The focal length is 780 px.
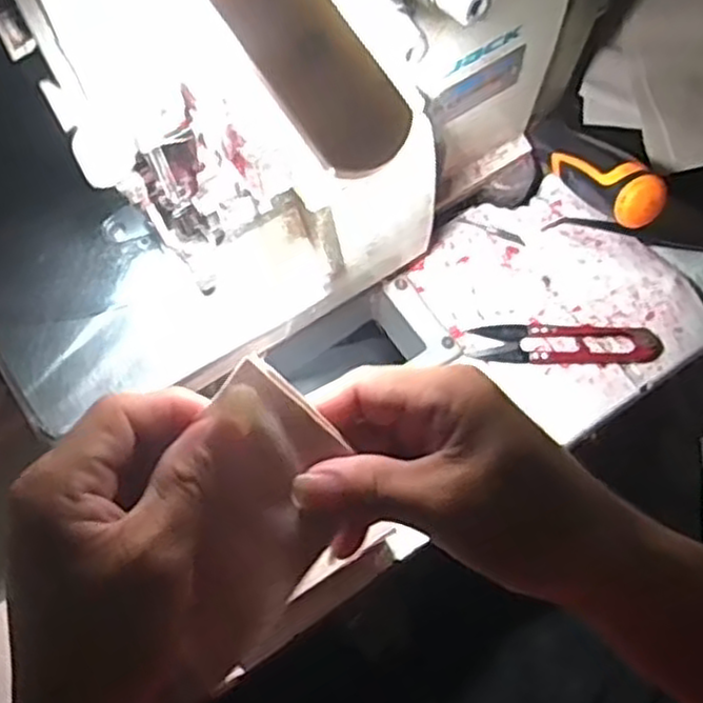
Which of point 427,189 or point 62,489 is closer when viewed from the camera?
point 62,489

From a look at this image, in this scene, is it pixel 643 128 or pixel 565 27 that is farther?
pixel 643 128

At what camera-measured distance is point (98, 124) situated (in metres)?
0.27

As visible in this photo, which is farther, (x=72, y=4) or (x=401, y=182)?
(x=401, y=182)

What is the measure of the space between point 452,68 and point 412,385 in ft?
0.62

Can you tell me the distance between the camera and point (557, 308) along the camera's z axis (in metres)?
0.46

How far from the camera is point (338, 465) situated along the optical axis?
262mm

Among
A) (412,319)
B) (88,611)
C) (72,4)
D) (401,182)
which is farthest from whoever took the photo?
(412,319)

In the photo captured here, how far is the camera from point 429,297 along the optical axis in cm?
45.7

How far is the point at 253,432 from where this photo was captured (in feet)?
0.81

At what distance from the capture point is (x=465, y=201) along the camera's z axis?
48.6 cm

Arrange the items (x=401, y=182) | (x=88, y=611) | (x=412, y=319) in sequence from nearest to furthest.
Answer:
(x=88, y=611)
(x=401, y=182)
(x=412, y=319)

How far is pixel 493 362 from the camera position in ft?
1.46

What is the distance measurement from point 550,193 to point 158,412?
1.068ft

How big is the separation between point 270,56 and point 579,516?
0.560ft

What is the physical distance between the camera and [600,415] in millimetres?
438

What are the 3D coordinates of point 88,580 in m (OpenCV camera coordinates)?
(-0.073, 0.064, 0.213)

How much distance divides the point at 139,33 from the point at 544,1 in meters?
0.21

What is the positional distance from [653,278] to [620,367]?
5.5 cm

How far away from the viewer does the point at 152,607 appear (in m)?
0.22

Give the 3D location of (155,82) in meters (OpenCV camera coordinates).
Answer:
(-0.070, -0.096, 0.278)

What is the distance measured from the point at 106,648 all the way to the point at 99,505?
39mm

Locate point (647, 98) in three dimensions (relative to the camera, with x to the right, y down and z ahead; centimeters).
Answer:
(18.0, -15.4, 48.2)
